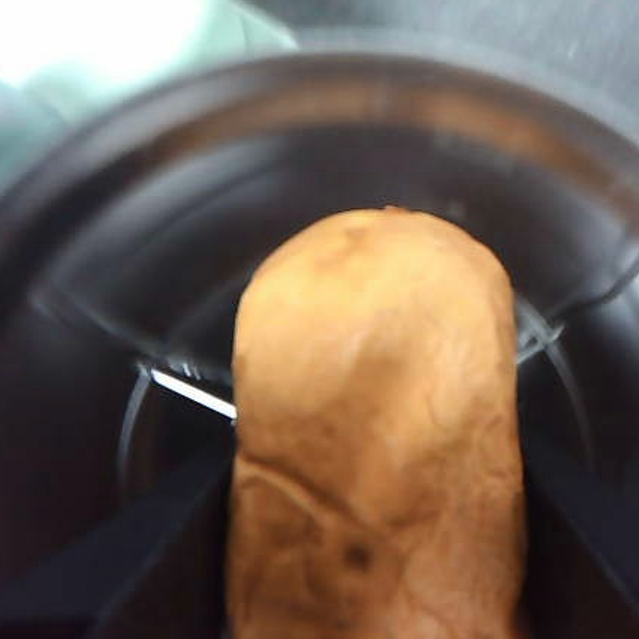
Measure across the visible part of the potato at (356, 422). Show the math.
Physical span ≈ 3.8 cm
Opposite edges: (237, 422), (517, 422)
Span in pixels = 517 - 237 = 280 px
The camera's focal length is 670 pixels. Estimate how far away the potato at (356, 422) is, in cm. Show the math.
Depth = focal length * physical span / span in pixels = 670 * 3.8 / 280 = 9.1 cm
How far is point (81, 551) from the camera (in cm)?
7.9
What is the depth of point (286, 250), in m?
0.102
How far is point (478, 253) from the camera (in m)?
0.101
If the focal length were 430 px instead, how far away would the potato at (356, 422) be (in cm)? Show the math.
Depth = focal length * physical span / span in pixels = 430 * 3.8 / 280 = 5.8 cm
